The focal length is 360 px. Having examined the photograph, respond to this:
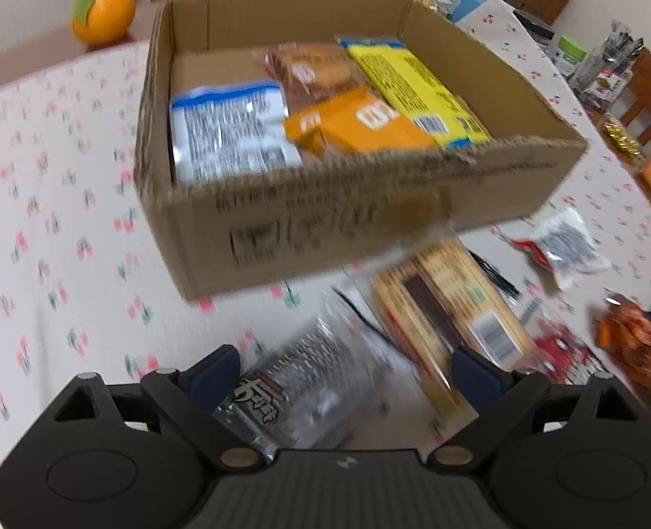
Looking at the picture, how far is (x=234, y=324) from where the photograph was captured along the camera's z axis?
171 millimetres

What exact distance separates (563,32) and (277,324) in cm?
142.5

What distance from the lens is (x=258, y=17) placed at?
0.890ft

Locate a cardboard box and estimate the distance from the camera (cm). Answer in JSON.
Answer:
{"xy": [330, 209], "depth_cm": 14.5}

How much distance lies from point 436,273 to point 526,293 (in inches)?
3.16

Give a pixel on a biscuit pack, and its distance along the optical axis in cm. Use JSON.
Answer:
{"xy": [448, 312], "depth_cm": 16.4}

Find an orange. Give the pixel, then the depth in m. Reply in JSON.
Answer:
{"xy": [102, 9], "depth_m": 0.264}

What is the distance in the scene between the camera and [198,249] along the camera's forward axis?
5.30 inches

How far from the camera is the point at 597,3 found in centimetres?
70.6

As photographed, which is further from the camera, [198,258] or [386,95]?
[386,95]

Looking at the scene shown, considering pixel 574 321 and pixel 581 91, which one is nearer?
pixel 574 321

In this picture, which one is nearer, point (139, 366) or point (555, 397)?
point (555, 397)

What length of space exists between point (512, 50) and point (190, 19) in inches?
16.33

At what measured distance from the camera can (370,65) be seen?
0.27 m

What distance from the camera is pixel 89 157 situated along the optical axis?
0.21m

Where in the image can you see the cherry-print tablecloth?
[33, 228]

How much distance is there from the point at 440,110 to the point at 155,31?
211 millimetres

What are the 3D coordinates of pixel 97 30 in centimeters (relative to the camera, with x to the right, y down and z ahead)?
(-25.7, -25.6, 27.9)

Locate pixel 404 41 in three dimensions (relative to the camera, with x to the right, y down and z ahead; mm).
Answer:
(83, -243, 334)

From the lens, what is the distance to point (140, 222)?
0.632ft

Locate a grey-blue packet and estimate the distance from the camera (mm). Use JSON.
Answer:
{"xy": [301, 384], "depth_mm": 145}

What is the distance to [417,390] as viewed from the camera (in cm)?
16.6
